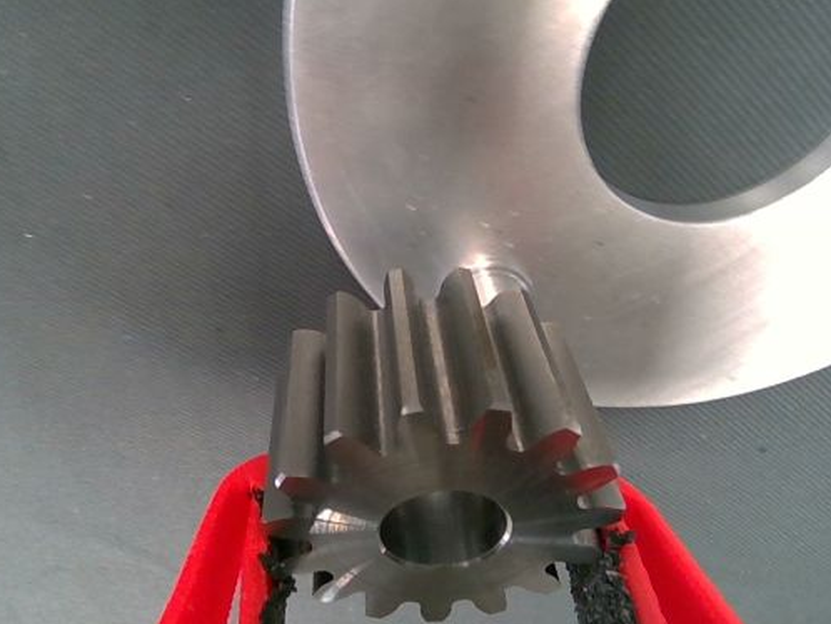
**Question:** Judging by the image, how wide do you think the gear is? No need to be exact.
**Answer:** 0.04 m

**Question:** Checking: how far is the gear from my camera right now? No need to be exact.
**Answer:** 0.07 m

